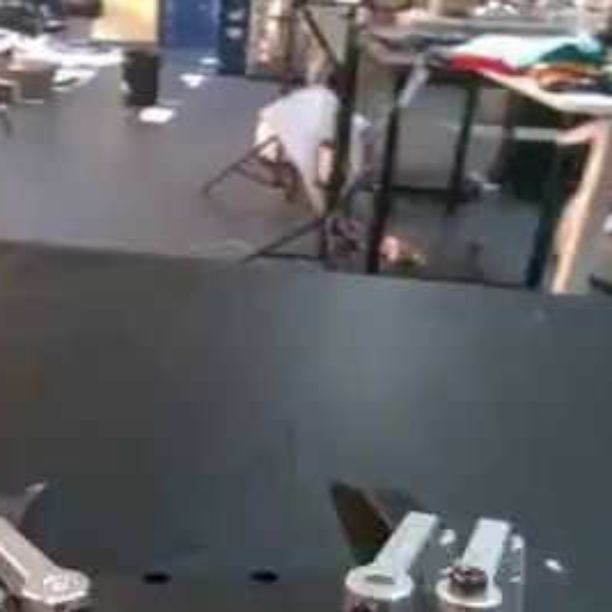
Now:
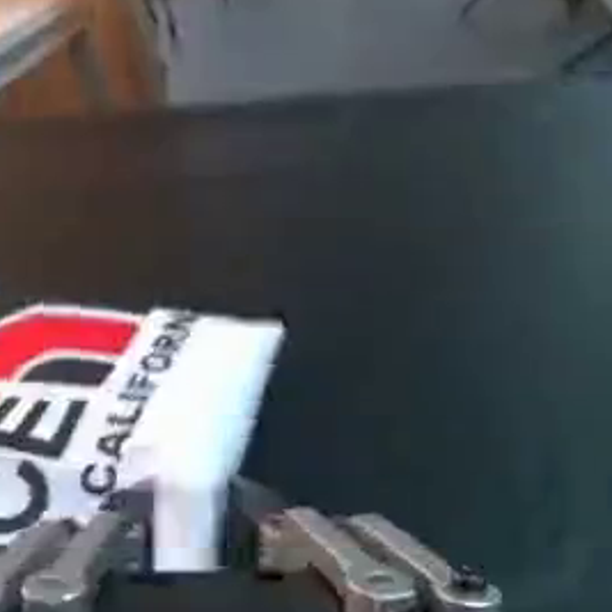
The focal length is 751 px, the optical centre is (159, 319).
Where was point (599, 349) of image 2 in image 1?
[99, 429]
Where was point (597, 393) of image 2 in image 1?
[86, 454]
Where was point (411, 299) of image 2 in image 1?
[1, 390]
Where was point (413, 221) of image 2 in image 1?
[25, 339]
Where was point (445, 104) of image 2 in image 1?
[82, 262]
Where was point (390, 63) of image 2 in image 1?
[139, 218]
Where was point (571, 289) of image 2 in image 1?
[101, 393]
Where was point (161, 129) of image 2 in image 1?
out of view
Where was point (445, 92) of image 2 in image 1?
[86, 253]
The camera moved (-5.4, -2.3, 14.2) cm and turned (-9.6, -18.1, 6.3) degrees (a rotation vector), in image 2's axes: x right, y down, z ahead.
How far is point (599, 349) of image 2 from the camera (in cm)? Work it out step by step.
Same point in image 1: (99, 429)
Lens distortion: small
With the camera's turn undone = (99, 429) rotated by (9.6, 18.1, -6.3) degrees = (345, 295)
Parallax in x = 345 - 599 = -254 px
Pixels from centre = 345 - 159 = 186 px
Depth = (focal length * move right - pixels from centre * move ahead) / parallax = (751 * (-5.4) - 186 * 14.2) / (-254) = (-4055.4 - 2641.2) / (-254) = -6696.6 / (-254) = 26.4 cm
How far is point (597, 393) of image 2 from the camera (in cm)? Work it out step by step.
Same point in image 1: (86, 454)
Lens distortion: small
With the camera's turn undone = (86, 454) rotated by (9.6, 18.1, -6.3) degrees = (334, 321)
Parallax in x = 334 - 597 = -263 px
Pixels from centre = 334 - 159 = 175 px
Depth = (focal length * move right - pixels from centre * move ahead) / parallax = (751 * (-5.4) - 175 * 14.2) / (-263) = (-4055.4 - 2485) / (-263) = -6540.4 / (-263) = 24.9 cm
